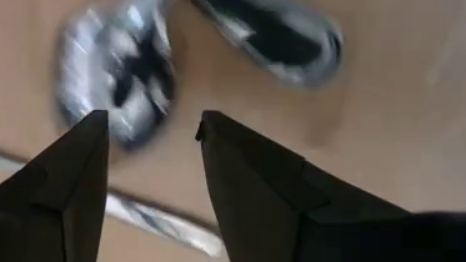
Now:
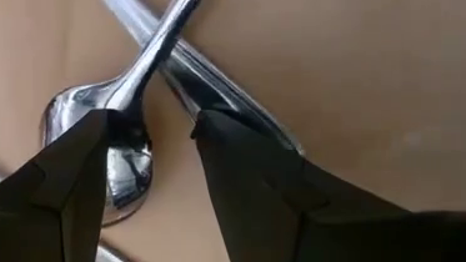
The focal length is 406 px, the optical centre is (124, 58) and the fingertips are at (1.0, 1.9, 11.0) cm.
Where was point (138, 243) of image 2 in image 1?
[155, 182]
